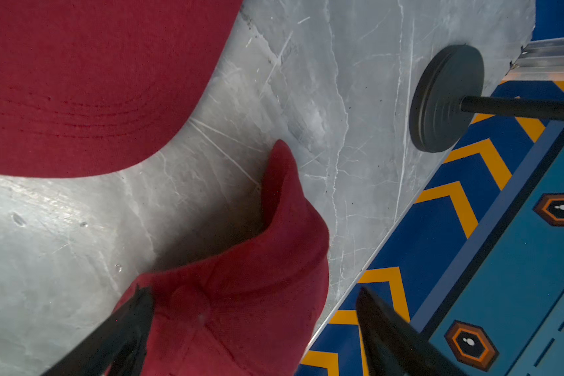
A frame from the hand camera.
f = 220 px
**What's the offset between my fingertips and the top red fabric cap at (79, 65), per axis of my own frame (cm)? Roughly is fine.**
7 cm to the left, 8 cm up and 3 cm forward, gripper frame.

